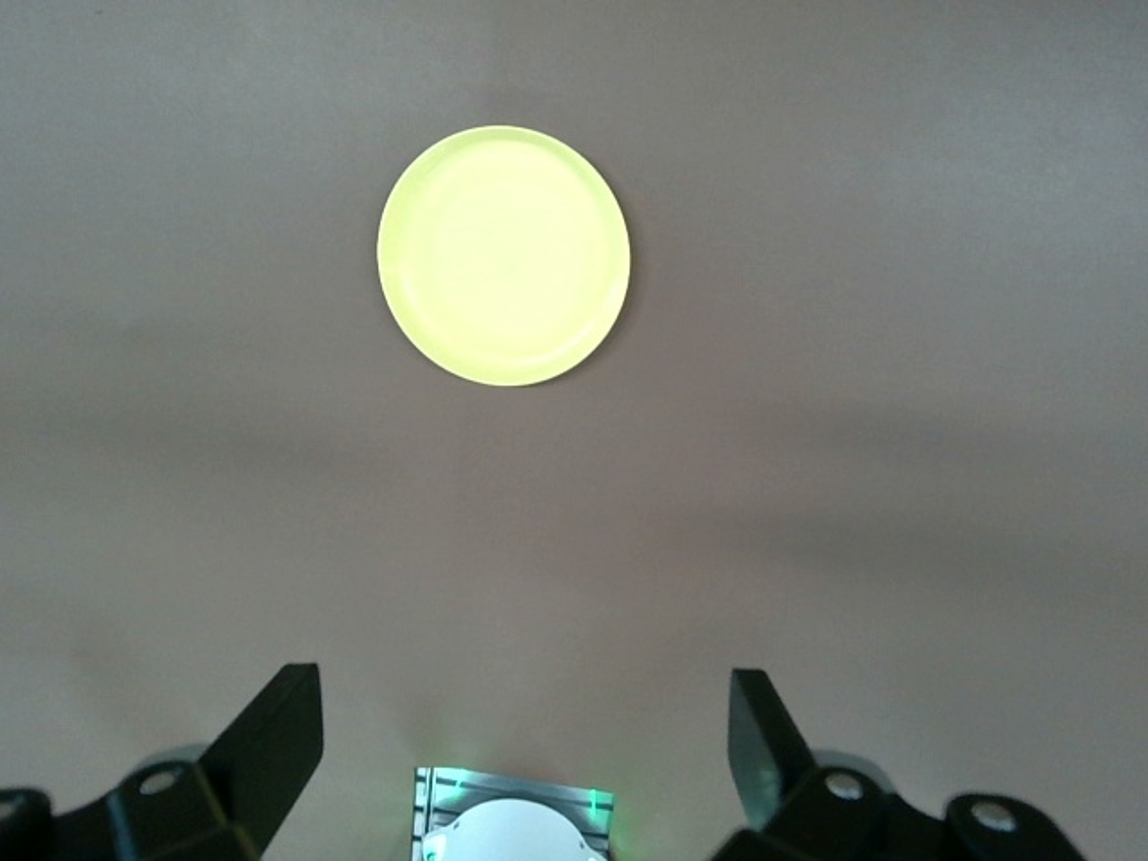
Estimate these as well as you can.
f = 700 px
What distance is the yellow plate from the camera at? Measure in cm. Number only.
51.5
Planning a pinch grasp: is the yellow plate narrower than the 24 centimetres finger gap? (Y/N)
Y.
